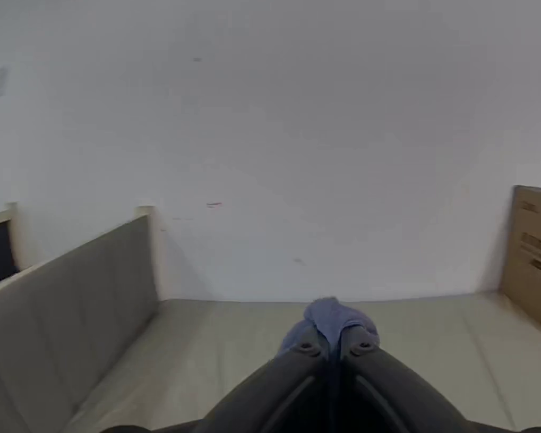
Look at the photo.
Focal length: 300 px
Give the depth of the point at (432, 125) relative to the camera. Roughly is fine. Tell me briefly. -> Looks like 1.00 metres.
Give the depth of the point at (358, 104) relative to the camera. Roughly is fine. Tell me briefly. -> Looks like 1.01 metres.
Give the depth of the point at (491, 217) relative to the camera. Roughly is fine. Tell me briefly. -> Looks like 1.05 metres.
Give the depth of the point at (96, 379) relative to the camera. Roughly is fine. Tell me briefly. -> Looks like 0.70 metres.
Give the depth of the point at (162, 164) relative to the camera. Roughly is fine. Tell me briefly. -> Looks like 1.13 metres.
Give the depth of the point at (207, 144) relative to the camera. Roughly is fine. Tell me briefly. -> Looks like 1.10 metres.
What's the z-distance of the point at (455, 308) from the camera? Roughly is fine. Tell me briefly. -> About 1.00 metres from the camera.
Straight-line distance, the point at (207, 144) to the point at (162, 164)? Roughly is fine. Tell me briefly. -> The distance is about 0.20 metres.
